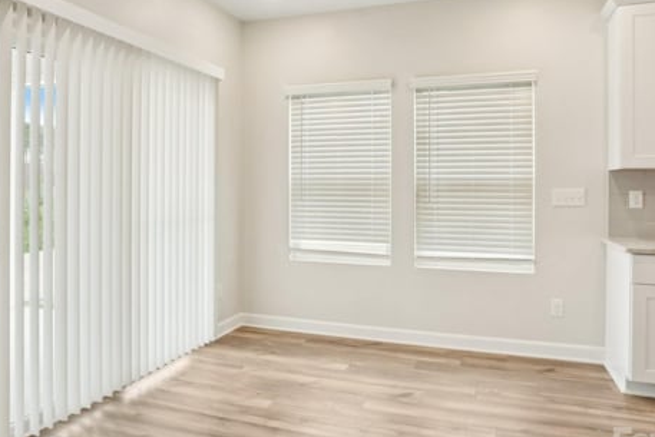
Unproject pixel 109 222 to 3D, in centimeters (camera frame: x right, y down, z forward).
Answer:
(-129, 2, 297)

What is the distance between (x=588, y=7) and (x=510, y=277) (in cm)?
202

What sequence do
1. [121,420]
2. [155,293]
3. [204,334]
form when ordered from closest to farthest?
[121,420] < [155,293] < [204,334]

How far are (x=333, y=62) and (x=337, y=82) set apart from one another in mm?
182

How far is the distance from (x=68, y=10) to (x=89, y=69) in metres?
0.33

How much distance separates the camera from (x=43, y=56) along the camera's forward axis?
8.17ft

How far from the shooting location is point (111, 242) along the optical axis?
117 inches

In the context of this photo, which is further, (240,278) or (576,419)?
(240,278)

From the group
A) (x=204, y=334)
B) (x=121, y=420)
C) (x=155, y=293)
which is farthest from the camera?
(x=204, y=334)

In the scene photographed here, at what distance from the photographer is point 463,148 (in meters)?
3.99

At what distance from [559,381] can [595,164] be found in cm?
154

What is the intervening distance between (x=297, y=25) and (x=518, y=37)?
5.89 feet

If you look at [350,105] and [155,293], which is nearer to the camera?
[155,293]

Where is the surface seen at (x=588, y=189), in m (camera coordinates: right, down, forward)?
(1.86, -0.21, 3.75)

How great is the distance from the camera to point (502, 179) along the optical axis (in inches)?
154

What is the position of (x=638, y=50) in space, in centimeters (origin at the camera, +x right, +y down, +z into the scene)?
(195, -106, 329)

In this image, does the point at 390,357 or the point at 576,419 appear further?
the point at 390,357

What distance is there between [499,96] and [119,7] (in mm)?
2738

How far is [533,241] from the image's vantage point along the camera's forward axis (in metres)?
3.88

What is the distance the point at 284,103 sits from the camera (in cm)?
445

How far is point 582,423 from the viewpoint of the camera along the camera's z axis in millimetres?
2836

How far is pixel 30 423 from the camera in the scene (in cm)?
249

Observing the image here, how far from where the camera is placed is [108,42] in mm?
2907
